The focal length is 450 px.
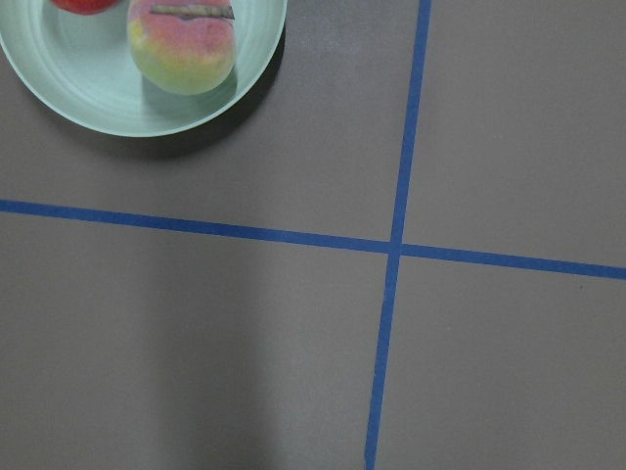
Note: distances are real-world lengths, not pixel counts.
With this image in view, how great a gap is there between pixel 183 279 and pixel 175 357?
6.7 cm

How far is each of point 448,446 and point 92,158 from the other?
1.287 feet

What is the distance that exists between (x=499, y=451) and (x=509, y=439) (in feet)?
0.046

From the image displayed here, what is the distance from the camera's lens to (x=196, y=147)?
0.380 meters

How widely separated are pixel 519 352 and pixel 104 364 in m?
0.357

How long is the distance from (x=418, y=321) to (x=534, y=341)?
104mm

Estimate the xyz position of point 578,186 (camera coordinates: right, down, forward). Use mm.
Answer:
(229, -40, 389)

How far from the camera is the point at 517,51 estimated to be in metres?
0.385

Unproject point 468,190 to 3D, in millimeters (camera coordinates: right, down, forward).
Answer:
(133, -37, 387)

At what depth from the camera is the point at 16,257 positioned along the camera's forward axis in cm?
37.9

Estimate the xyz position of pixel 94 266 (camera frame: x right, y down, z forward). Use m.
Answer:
(-0.185, 0.028, 0.381)

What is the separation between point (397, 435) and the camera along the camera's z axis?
391 mm

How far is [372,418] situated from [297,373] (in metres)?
0.075

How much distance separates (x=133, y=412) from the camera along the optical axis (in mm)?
384

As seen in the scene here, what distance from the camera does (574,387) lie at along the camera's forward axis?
0.394 m

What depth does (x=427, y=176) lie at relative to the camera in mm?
386

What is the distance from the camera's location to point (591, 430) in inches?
15.56

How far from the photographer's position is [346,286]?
15.21 inches
